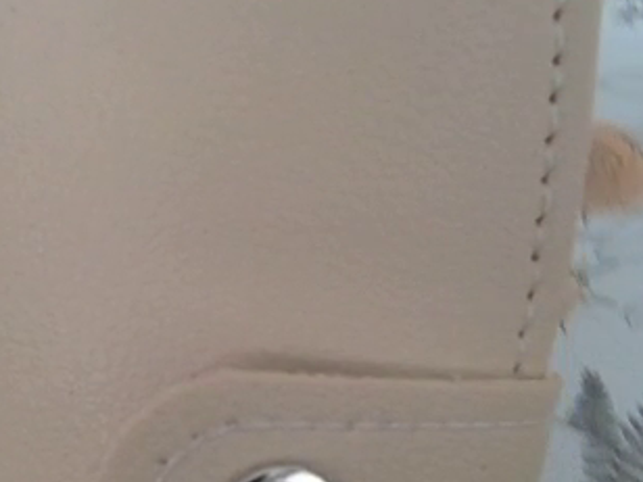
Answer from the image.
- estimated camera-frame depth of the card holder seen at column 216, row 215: 5.6 centimeters
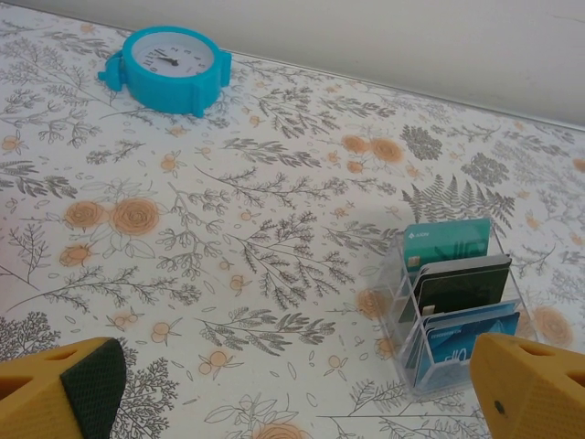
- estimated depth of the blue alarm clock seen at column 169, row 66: 39.5 centimeters
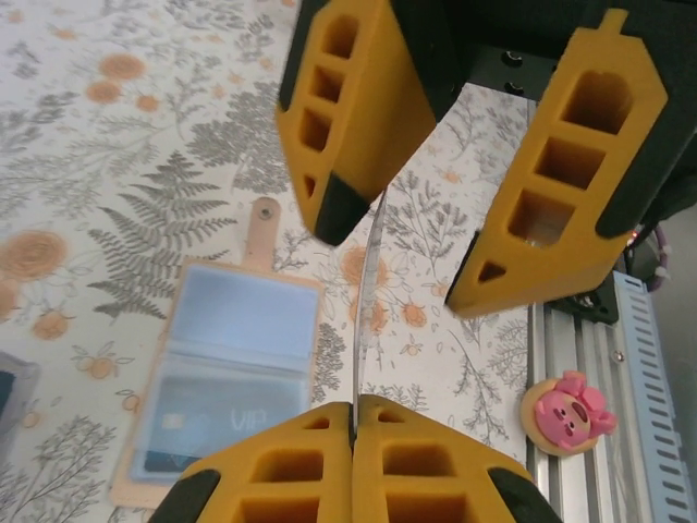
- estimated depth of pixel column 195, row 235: 33.1 centimeters
